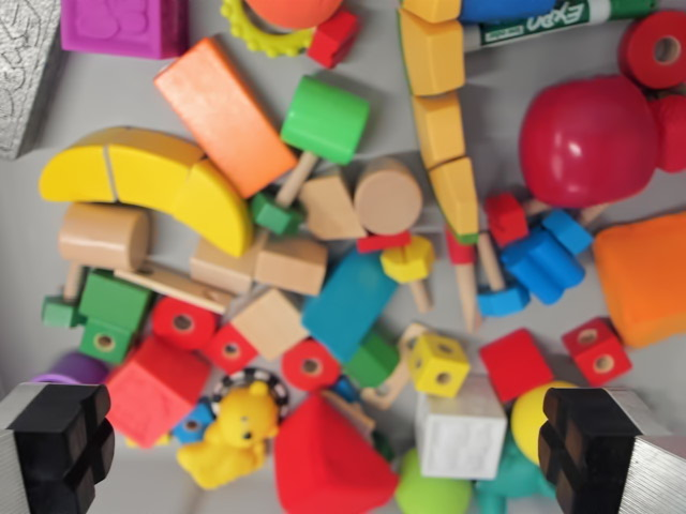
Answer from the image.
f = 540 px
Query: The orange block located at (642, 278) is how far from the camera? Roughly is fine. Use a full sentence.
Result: From the lens, the orange block located at (642, 278) is about 15 in away.
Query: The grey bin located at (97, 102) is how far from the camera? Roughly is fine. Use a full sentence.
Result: From the lens, the grey bin located at (97, 102) is about 14 in away.
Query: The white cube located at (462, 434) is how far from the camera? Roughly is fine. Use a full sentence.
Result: From the lens, the white cube located at (462, 434) is about 15 in away.
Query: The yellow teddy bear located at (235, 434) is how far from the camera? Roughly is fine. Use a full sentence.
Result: From the lens, the yellow teddy bear located at (235, 434) is about 16 in away.
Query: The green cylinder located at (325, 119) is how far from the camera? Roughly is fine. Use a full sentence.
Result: From the lens, the green cylinder located at (325, 119) is about 13 in away.
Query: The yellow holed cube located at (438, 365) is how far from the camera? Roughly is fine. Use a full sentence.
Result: From the lens, the yellow holed cube located at (438, 365) is about 15 in away.
